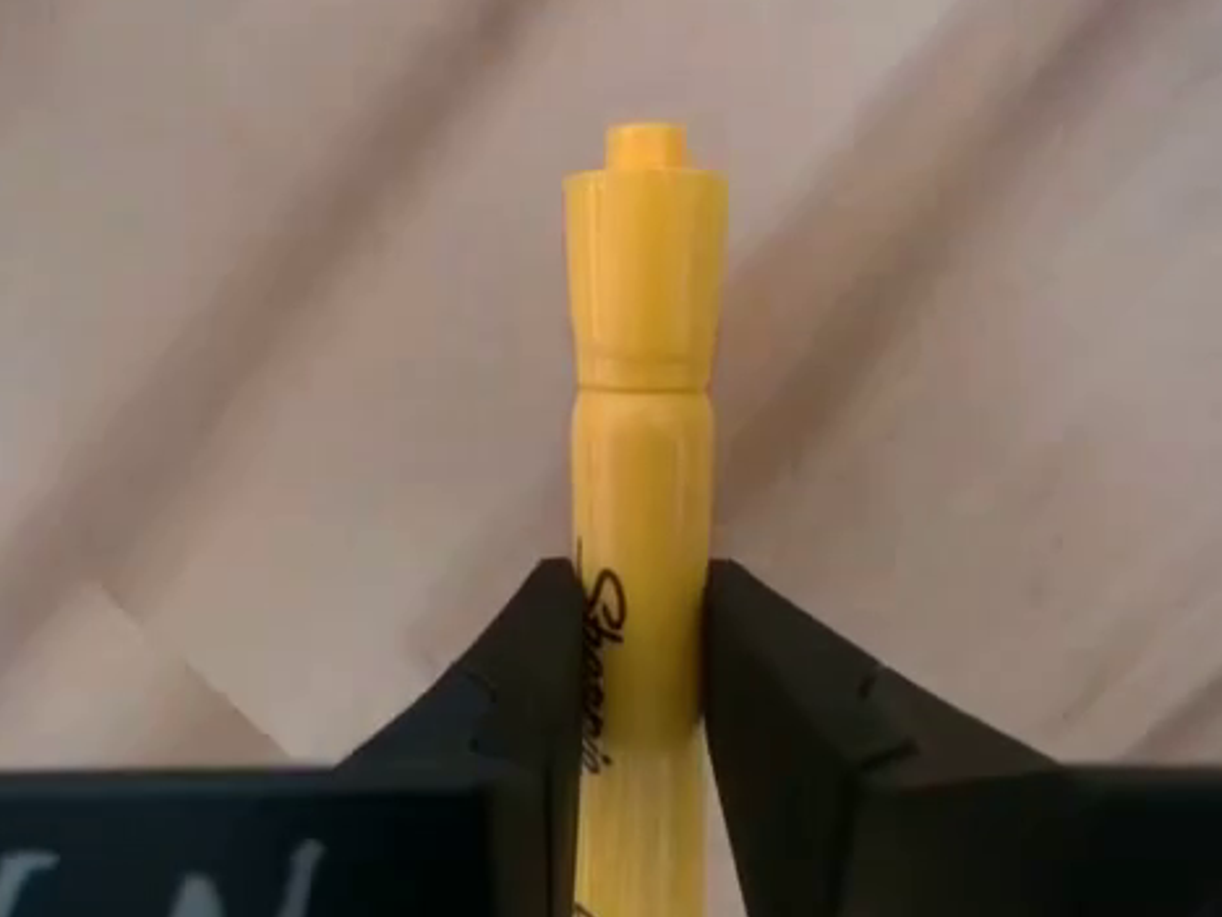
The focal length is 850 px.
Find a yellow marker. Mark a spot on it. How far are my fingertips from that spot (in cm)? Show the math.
Where the fingertips would meet: pixel (646, 607), depth ≈ 11.0 cm
Yellow marker: pixel (638, 322), depth ≈ 8.7 cm
Ahead = object depth − fingertip depth = 8.7 − 11.0 = -2.3 cm
Right of the fingertips ≈ -0.3 cm
Down from the fingertips ≈ -3.3 cm
Straight-line distance = √(ahead² + right² + down²) = √((-2.3)² + (-0.3)² + (-3.3)²) = 4.0 cm
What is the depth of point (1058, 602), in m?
0.118
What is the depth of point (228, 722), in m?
0.139
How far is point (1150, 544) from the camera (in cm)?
11.5
